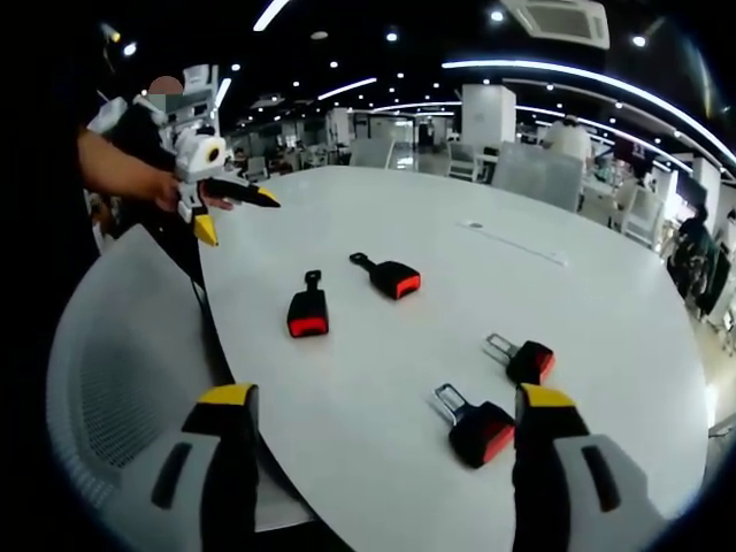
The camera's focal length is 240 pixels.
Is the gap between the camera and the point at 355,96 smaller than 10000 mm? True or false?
true
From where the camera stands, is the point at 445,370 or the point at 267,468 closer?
That's the point at 267,468.
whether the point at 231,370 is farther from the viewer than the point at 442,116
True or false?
false
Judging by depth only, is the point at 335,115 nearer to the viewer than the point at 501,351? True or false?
false
